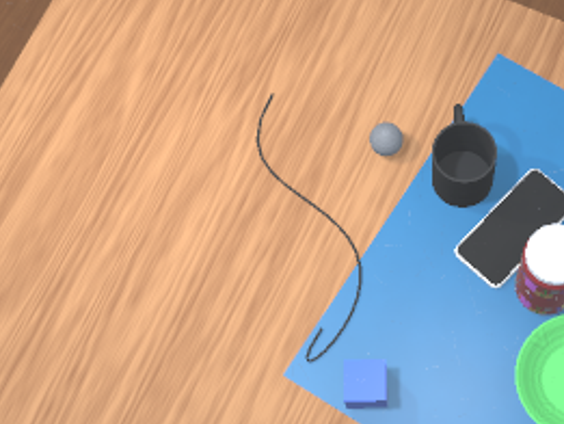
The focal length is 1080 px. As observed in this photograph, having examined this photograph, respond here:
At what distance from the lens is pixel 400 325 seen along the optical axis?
1256mm

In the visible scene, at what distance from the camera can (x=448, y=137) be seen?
1.269m

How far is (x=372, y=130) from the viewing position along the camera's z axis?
51.64 inches

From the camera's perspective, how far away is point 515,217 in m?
1.274

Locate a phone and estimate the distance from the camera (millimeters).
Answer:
[513, 226], 1270 millimeters

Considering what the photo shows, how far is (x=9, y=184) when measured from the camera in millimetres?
1382

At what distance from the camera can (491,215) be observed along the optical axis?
1.279m

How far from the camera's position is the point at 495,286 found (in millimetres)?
1249

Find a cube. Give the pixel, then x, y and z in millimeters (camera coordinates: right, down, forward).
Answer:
(364, 383), at (90, 190, 1190)
